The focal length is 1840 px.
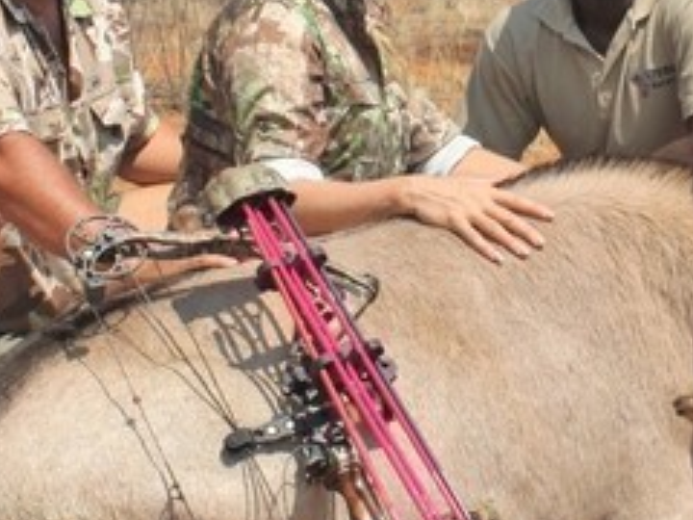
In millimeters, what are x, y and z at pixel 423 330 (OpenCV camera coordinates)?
(180, 166, 4309)

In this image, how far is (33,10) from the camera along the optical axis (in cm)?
495

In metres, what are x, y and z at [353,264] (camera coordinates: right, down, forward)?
(0.02, 0.01, 4.42)

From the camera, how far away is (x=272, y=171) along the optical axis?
160 inches

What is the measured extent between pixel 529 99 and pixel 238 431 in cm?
234

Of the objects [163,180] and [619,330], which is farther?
[163,180]

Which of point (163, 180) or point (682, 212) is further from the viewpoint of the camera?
point (163, 180)

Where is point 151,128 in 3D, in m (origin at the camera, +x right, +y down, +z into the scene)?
(-0.59, -0.40, 5.59)

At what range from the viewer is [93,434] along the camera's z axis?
4027mm

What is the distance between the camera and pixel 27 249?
5.01 metres

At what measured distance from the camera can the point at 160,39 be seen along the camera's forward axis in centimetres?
1412

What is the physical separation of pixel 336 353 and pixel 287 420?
0.26 m

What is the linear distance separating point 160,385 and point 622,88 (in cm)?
214

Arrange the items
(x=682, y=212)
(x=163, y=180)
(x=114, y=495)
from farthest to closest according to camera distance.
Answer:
(x=163, y=180), (x=682, y=212), (x=114, y=495)

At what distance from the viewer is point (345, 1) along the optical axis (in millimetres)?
5071

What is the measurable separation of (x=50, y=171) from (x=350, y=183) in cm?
81

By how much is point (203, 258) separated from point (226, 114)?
1.59 ft

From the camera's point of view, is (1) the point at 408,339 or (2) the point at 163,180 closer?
(1) the point at 408,339

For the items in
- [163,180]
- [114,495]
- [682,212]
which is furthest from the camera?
[163,180]

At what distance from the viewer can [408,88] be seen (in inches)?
212

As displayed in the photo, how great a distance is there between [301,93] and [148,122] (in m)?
0.84

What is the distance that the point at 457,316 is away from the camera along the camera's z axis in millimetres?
4366

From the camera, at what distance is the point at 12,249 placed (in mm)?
4986
